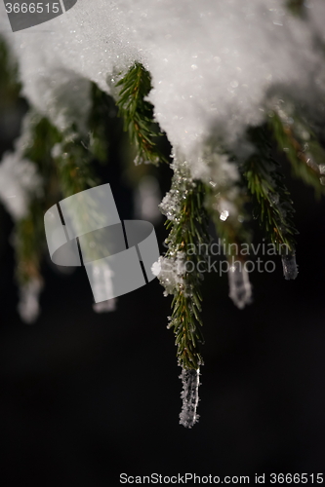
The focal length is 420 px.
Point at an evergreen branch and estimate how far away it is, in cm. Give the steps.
Pixel: (186, 273)
Edges: (177, 169), (184, 368)
Apparent span = sqrt((184 - 177)^2 + (368 - 169)^2) = 199 px
Physical span: about 10.1 cm
Distance from the camera = focal length * physical span / apparent span = 420 * 10.1 / 199 = 21.3 cm
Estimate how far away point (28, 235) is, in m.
0.25
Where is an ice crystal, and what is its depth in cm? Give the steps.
Pixel: (189, 397)
Edges: (188, 427), (190, 370)
Apparent span = sqrt((190 - 188)^2 + (427 - 370)^2) = 57 px
Physical span: about 3.1 cm
Distance from the camera = focal length * physical span / apparent span = 420 * 3.1 / 57 = 22.8 cm
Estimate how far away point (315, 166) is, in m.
0.23
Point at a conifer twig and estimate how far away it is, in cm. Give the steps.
Pixel: (140, 114)
Edges: (130, 68), (149, 162)
Apparent span = sqrt((149 - 130)^2 + (162 - 68)^2) = 96 px
Physical span: about 5.0 cm
Distance from the camera = focal length * physical span / apparent span = 420 * 5.0 / 96 = 21.9 cm
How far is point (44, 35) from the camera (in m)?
0.25
